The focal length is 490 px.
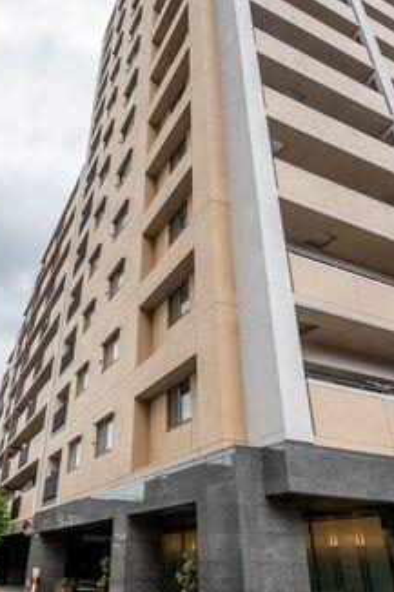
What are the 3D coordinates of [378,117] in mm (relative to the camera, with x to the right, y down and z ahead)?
(6500, -6493, 18327)

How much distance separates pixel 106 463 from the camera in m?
16.7

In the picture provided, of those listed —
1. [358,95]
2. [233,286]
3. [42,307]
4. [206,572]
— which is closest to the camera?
[206,572]

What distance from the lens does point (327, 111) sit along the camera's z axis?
1837 cm

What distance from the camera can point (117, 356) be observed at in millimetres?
17903

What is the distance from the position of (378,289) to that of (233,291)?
4.00 m

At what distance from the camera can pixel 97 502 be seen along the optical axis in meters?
16.5

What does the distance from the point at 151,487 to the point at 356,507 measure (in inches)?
209

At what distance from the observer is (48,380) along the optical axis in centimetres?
2908

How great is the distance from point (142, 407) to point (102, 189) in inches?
537

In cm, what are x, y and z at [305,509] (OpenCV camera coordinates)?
(288, 576, 1369)

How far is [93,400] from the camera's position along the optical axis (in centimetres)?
1933

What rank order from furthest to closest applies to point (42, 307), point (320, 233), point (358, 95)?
point (42, 307) → point (358, 95) → point (320, 233)

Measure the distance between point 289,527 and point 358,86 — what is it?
50.4ft

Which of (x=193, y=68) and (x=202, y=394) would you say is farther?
(x=193, y=68)

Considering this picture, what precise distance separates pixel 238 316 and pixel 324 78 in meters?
10.0

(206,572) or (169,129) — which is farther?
(169,129)

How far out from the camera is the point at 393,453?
1114cm

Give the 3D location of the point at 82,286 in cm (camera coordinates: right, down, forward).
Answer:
(-602, -52, 2512)

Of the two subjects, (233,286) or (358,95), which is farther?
(358,95)

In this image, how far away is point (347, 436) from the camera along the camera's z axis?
1066 centimetres

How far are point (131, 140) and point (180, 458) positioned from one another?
574 inches

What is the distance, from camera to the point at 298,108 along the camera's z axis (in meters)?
15.4
